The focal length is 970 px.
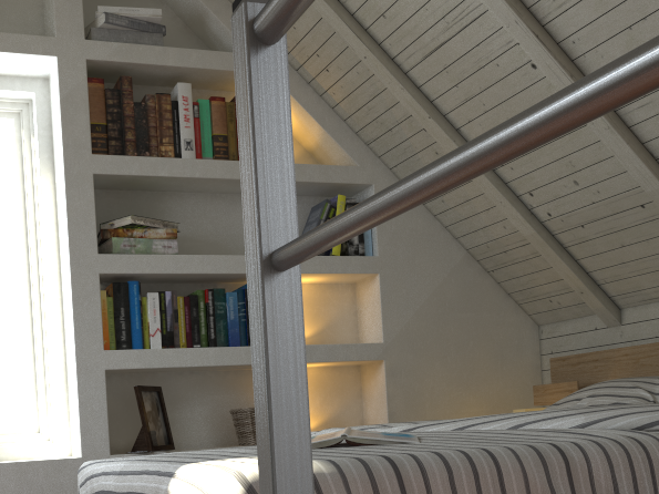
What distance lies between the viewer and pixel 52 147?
3.48m

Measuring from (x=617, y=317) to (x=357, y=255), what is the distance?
96 centimetres

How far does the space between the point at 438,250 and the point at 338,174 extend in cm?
48

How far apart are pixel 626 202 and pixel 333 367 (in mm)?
1259

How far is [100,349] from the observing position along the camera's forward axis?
320cm

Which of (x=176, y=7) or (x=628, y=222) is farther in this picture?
(x=176, y=7)

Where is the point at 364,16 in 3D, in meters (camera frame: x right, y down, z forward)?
(0.11, -0.70, 3.22)

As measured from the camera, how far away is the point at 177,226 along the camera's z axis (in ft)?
11.4

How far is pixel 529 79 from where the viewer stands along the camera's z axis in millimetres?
2948

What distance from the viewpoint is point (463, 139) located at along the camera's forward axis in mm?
3337

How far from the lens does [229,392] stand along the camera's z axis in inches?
140

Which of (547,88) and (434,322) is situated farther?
(434,322)

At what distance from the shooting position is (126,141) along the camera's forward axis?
3.41 m

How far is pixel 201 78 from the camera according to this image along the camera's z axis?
11.9 ft

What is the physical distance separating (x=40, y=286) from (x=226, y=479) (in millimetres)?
2196

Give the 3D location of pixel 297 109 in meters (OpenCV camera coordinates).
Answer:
(-0.12, -0.49, 3.70)

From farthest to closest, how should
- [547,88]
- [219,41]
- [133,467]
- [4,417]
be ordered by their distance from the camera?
[219,41]
[4,417]
[547,88]
[133,467]

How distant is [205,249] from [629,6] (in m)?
1.71

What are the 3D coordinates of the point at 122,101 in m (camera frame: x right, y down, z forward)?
(-0.71, -0.49, 3.44)

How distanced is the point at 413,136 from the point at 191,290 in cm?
96

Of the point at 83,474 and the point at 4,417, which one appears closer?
the point at 83,474

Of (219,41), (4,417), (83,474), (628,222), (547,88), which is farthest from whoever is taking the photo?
(219,41)

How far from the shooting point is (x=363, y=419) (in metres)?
3.75
